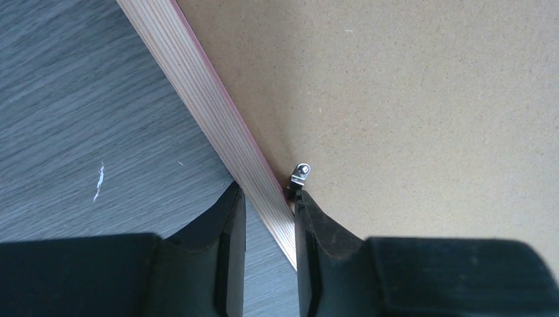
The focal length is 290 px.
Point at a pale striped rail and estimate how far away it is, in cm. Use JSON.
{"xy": [198, 86], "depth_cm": 11.7}
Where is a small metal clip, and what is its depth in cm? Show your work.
Position in the image: (302, 173)
Edge pixels: (288, 200), (304, 163)
Span in pixels = √((304 - 288)² + (200 - 163)²) = 40 px
Actual span ≈ 2.3 cm
Distance = focal length · actual span / span in pixels = 290 · 2.3 / 40 = 16.7 cm
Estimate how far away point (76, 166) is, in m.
0.135
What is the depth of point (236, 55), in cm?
12.2
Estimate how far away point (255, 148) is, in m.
0.138
